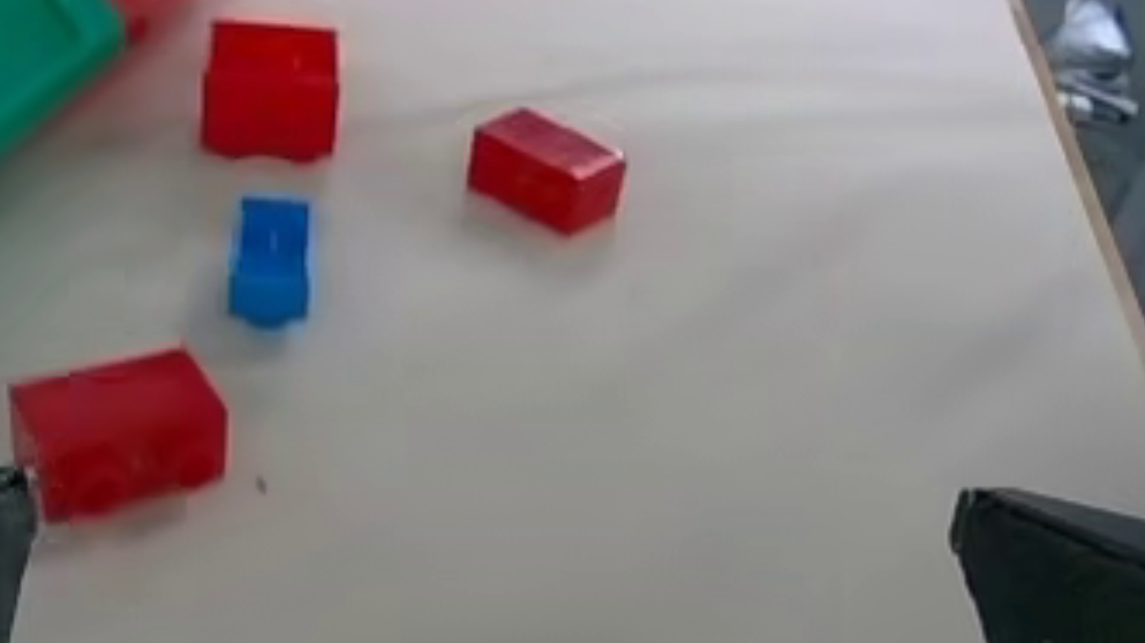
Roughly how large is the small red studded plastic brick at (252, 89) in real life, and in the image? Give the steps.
True size ≈ 3.0 cm
Opposite edges: (206, 87), (337, 95)
Size in the image = √((337 − 206)² + (95 − 87)²) = 131 px
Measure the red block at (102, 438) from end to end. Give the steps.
True size ≈ 3.5 cm
Opposite edges: (15, 458), (225, 412)
Size in the image = √((225 − 15)² + (458 − 412)²) = 215 px
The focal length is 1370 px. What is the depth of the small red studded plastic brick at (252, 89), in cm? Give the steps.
Distance from the camera = focal length × true size / size in the image = 1370 × 3.0 / 131 = 31.4 cm
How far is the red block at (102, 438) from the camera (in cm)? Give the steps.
Distance from the camera = focal length × true size / size in the image = 1370 × 3.5 / 215 = 22.3 cm
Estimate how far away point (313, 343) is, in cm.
27.0
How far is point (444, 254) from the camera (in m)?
0.300
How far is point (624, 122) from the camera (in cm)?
35.6
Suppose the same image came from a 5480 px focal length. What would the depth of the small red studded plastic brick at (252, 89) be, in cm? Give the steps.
Distance from the camera = focal length × true size / size in the image = 5480 × 3.0 / 131 = 125.5 cm
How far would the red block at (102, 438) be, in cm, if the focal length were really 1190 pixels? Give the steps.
Distance from the camera = focal length × true size / size in the image = 1190 × 3.5 / 215 = 19.4 cm
